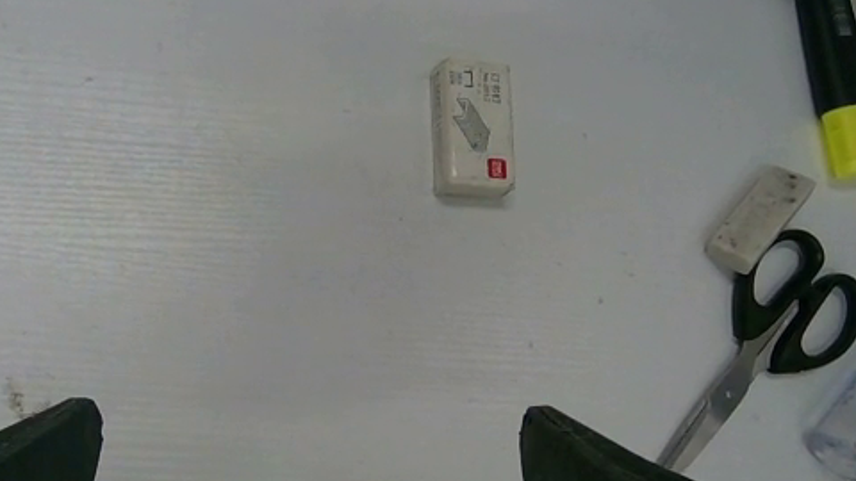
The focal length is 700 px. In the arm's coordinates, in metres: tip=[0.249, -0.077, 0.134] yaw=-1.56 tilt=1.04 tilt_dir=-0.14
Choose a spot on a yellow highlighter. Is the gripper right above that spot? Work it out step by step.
Yellow highlighter: pixel (844, 93)
Where the gripper would land: (244, 423)
Error right in the image ≈ 0.278 m
Error up in the image ≈ 0.155 m
Image right, in the arm's axes = (cos(yaw), sin(yaw)) = (cos(-1.56), sin(-1.56)) = (0.011, -1.000)
Image up, in the arm's axes = (-sin(yaw), cos(yaw)) = (1.000, 0.011)
Move = error right · image right + error up · image up = 0.278 · (0.011, -1.000) + 0.155 · (1.000, 0.011) = (0.158, -0.276) m
Goal = tip + move = (0.249, -0.077) + (0.158, -0.276) = (0.407, -0.353) m
Distance to move = √(0.158² + (-0.276)²) = 0.318 m
Lined up (within 0.02 m)? 0.318 ≥ 0.02, so no
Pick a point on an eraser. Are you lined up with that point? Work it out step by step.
Eraser: pixel (744, 236)
Where the gripper would land: (244, 423)
Error right in the image ≈ 0.217 m
Error up in the image ≈ 0.082 m
Image right, in the arm's axes = (cos(yaw), sin(yaw)) = (cos(-1.56), sin(-1.56)) = (0.011, -1.000)
Image up, in the arm's axes = (-sin(yaw), cos(yaw)) = (1.000, 0.011)
Move = error right · image right + error up · image up = 0.217 · (0.011, -1.000) + 0.082 · (1.000, 0.011) = (0.084, -0.216) m
Goal = tip + move = (0.249, -0.077) + (0.084, -0.216) = (0.333, -0.293) m
Distance to move = √(0.084² + (-0.216)²) = 0.232 m
Lined up (within 0.02 m)? 0.232 ≥ 0.02, so no
